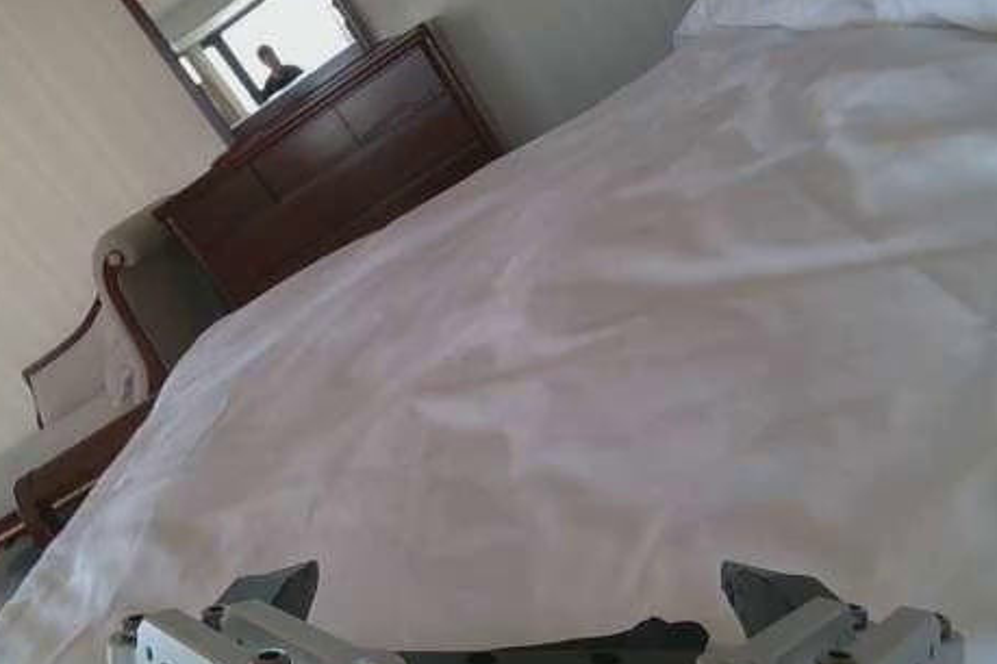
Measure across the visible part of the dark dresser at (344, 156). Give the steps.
True size ≈ 113.8 cm
Edge pixels: (190, 250), (464, 85)
Size in the image = √((464 - 190)² + (250 - 85)²) = 320 px
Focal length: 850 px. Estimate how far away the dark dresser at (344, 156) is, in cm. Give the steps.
Distance = focal length × true size / size in the image = 850 × 113.8 / 320 = 302.3 cm
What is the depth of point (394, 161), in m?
2.929
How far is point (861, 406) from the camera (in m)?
0.394
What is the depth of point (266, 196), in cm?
298.7
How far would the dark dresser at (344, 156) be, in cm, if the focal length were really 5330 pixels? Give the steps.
Distance = focal length × true size / size in the image = 5330 × 113.8 / 320 = 1895.5 cm
